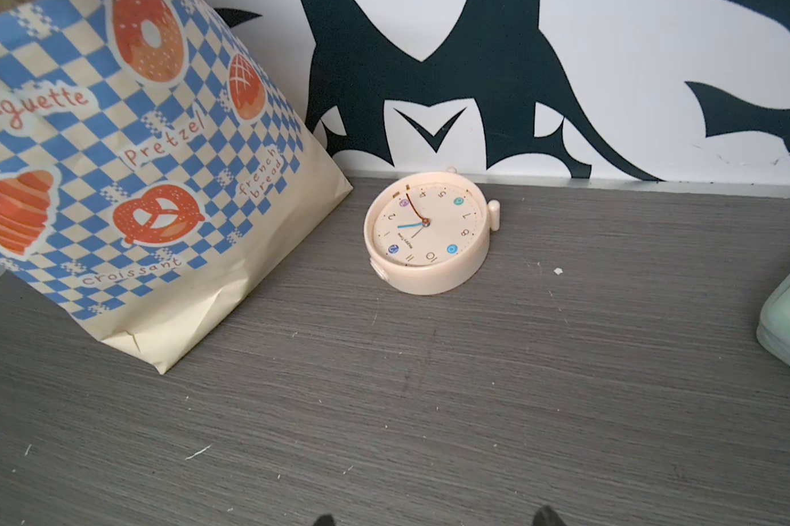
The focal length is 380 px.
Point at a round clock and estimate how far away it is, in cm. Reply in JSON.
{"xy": [430, 221], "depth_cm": 38.4}
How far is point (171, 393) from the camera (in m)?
0.371
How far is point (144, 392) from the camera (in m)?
0.377
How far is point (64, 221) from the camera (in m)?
0.276
